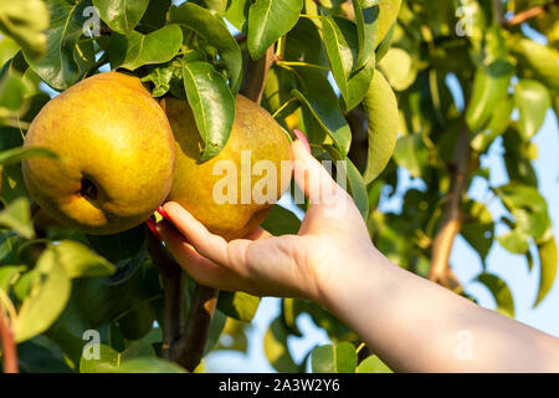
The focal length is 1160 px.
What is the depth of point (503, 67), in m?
0.99
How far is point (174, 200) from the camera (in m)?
0.65
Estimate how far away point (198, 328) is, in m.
0.73
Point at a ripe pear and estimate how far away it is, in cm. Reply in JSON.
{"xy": [101, 154], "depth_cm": 59.6}
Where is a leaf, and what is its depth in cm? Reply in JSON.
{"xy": [380, 126], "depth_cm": 74.8}
